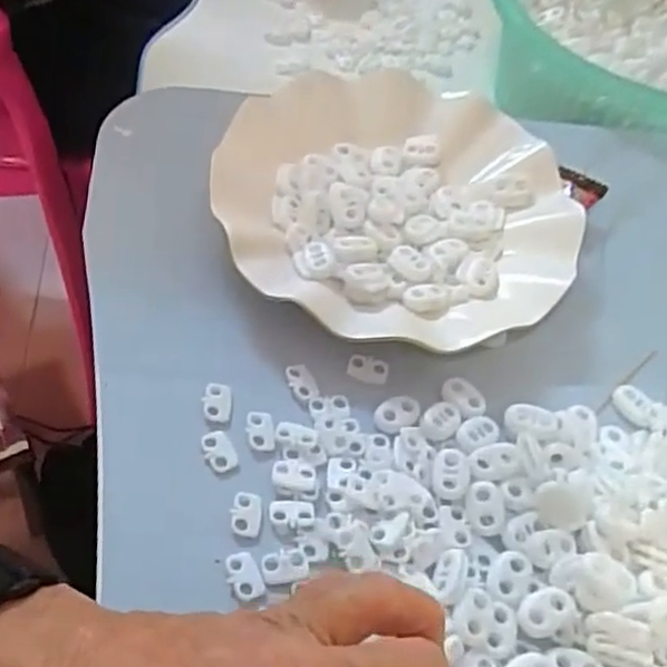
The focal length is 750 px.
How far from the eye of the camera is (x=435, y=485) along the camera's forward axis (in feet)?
1.041

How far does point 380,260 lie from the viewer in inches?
14.89

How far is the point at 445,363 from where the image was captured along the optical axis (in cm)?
36.2

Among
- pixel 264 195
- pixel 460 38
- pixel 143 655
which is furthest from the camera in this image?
pixel 460 38

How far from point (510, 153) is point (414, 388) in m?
0.156

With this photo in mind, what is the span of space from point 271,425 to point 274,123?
0.186m

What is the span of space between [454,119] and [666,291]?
0.144 m

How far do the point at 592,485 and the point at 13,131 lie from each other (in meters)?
0.691

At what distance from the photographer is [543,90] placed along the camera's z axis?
0.531 m

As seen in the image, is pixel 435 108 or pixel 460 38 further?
pixel 460 38

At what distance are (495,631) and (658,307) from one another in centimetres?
21.1

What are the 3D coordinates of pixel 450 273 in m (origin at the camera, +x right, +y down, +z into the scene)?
(0.053, -0.027, 0.376)

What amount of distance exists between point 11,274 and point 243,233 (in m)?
1.051

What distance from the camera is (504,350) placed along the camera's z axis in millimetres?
377

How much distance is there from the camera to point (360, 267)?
369 mm

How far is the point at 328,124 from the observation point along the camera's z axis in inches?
17.04

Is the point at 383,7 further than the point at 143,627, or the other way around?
the point at 383,7

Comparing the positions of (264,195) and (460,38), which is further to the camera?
(460,38)

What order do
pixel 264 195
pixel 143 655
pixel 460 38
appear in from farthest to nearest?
1. pixel 460 38
2. pixel 264 195
3. pixel 143 655

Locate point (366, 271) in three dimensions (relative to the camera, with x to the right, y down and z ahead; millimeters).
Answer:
(14, -28, 369)

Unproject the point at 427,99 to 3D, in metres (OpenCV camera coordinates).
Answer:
(0.050, -0.130, 0.453)

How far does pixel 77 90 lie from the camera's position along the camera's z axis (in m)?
0.941

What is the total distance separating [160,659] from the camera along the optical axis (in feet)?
0.687
